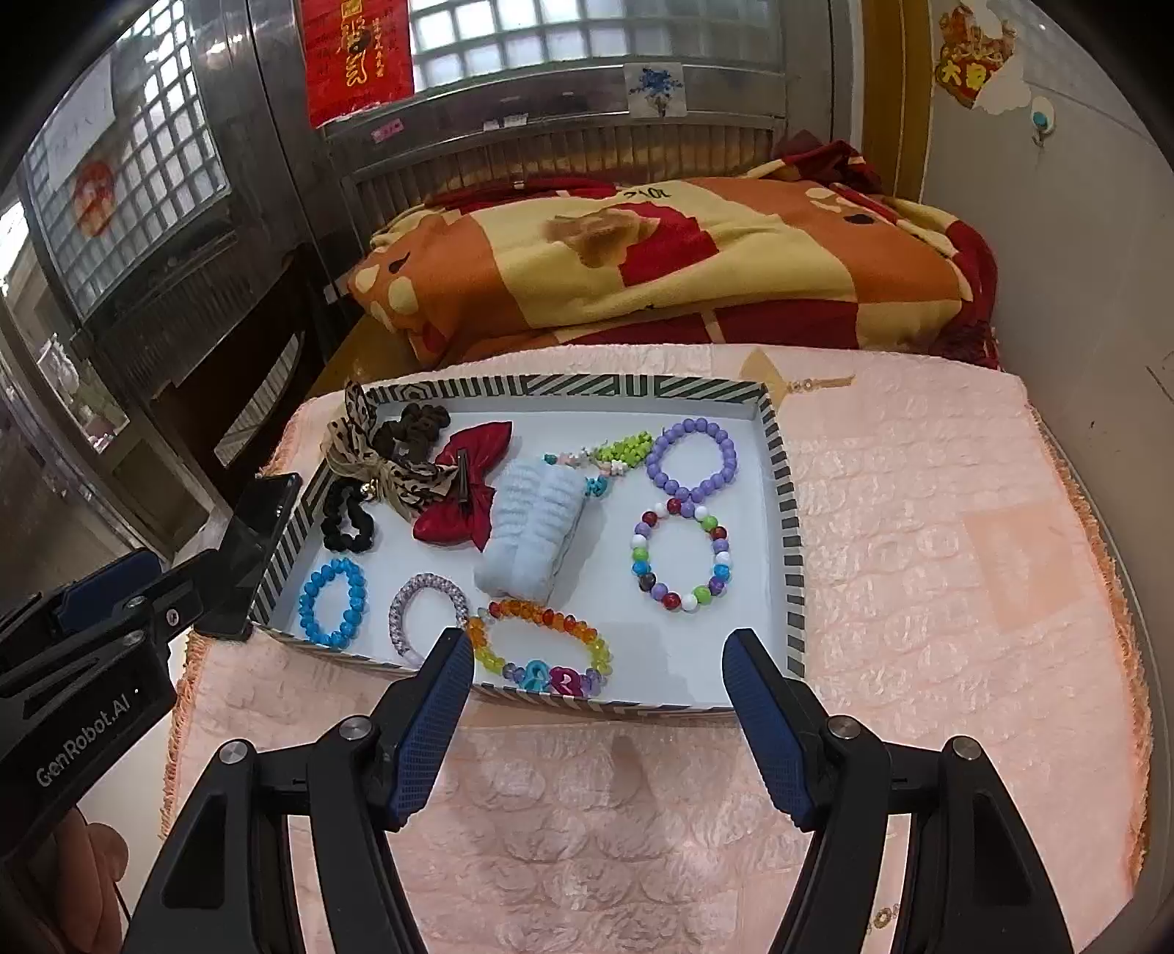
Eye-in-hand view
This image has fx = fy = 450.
Operator: Work out how long the pale blue scrunchie at 532,531 is.
[A] 0.013 m
[B] 0.079 m
[C] 0.024 m
[D] 0.043 m
Robot: [B]
Operator: What's the actual width across the pale blue scrunchie at 532,531?
[A] 0.101 m
[B] 0.067 m
[C] 0.030 m
[D] 0.045 m
Robot: [D]
Operator: What's the distance between the pale blue scrunchie at 532,531 and the striped-rim white tray at 785,529?
[A] 0.228 m
[B] 0.589 m
[C] 0.366 m
[D] 0.142 m
Robot: [D]
